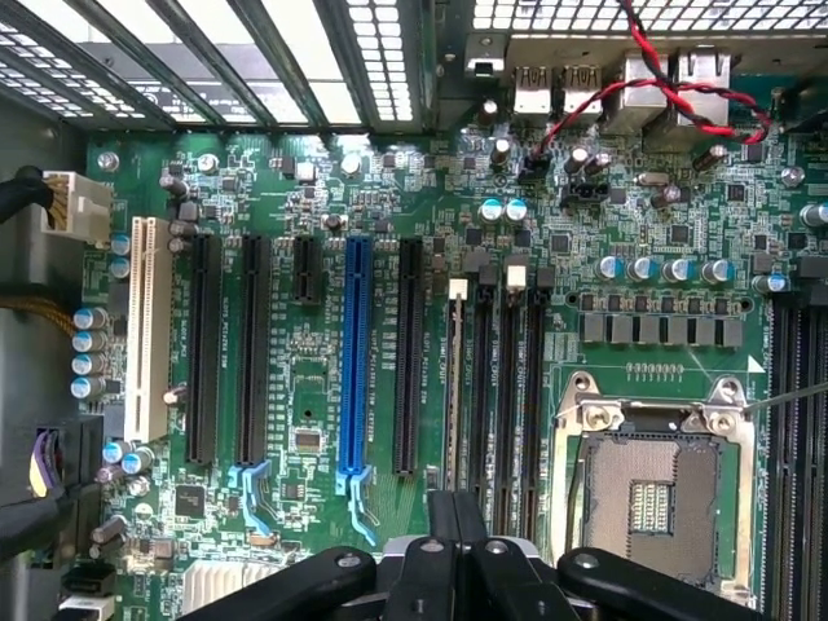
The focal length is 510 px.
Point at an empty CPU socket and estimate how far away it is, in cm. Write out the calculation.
Position in the image: (653, 487)
Opposite edges: (589, 506), (713, 511)
Size in the image = √((713 − 589)² + (511 − 506)²) = 124 px
Real size ≈ 4.7 cm
Distance = focal length × real size / size in the image = 510 × 4.7 / 124 = 19.3 cm
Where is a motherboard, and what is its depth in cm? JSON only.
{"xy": [388, 375], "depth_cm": 20.4}
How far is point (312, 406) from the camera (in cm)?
20.4
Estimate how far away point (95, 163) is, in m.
0.21
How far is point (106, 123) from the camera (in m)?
0.20
